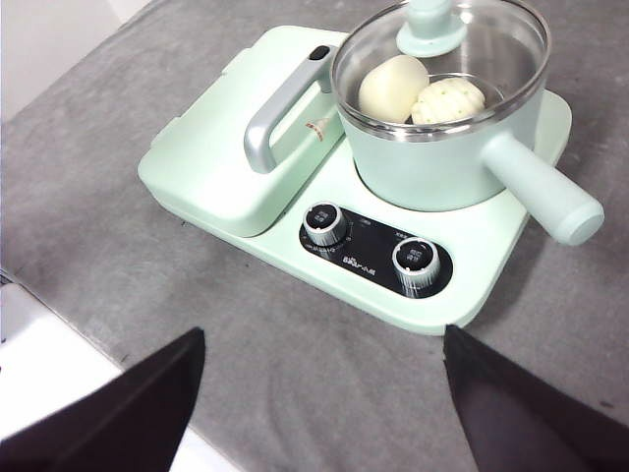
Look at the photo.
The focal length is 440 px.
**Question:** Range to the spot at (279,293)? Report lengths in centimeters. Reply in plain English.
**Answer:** The range from the camera to the spot at (279,293) is 42.1 centimeters.

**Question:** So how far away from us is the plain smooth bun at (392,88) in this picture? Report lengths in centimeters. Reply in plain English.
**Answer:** The camera is separated from the plain smooth bun at (392,88) by 35.7 centimeters.

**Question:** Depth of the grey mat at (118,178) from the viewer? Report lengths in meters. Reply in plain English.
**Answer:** The distance from the camera to the grey mat at (118,178) is 0.589 meters.

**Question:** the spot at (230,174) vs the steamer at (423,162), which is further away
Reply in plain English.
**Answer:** Checking the spot at (230,174) against the steamer at (423,162), the farther from the camera turns out to be the spot at (230,174).

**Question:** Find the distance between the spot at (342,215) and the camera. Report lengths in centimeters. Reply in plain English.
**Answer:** Seen from the camera, the spot at (342,215) lies at a depth of 36.0 centimeters.

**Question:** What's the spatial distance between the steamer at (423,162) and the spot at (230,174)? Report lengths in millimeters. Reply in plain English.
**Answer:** The distance separating the steamer at (423,162) and the spot at (230,174) is roughly 177 millimeters.

